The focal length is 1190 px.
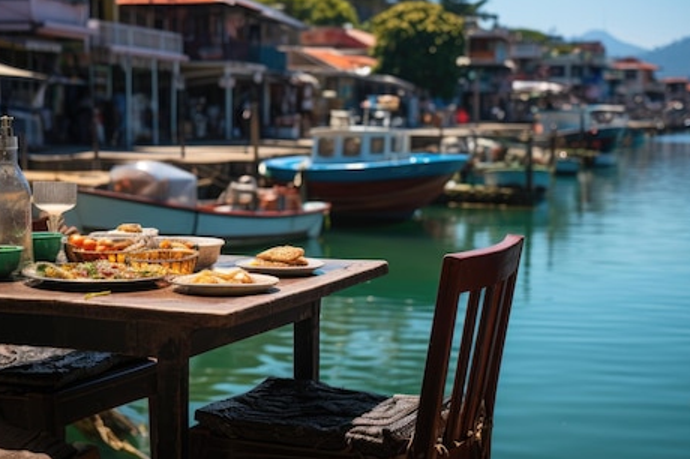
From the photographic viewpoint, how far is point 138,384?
3.88 m

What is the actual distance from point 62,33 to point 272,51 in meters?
14.9

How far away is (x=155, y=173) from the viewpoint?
1844cm

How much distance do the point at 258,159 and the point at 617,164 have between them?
31093 millimetres

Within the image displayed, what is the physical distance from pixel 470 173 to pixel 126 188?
17437 millimetres

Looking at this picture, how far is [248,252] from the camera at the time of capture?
783 inches

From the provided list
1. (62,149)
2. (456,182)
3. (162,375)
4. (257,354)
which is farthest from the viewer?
(456,182)

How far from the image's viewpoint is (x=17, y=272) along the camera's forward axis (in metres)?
3.62

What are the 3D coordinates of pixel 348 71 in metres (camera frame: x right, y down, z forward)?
(0.16, -6.84, 51.35)

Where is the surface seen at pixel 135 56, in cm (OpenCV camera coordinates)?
(-578, -478, 3263)

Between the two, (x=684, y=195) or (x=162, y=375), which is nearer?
(x=162, y=375)

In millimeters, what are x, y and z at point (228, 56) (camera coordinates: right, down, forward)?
(-3776, -5631, 38489)

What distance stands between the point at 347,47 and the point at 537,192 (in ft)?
112

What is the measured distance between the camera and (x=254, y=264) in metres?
3.72

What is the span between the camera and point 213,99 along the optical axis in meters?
42.3

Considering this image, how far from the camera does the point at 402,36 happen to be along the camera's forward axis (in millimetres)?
57629

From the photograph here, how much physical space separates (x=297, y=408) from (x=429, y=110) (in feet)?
189

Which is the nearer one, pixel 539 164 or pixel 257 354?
pixel 257 354

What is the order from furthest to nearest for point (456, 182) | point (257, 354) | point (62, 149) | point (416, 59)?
1. point (416, 59)
2. point (456, 182)
3. point (62, 149)
4. point (257, 354)

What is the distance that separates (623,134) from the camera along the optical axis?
67.3m

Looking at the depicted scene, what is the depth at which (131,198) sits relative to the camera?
1773 centimetres

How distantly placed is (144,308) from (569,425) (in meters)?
6.44

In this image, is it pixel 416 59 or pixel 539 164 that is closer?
pixel 539 164
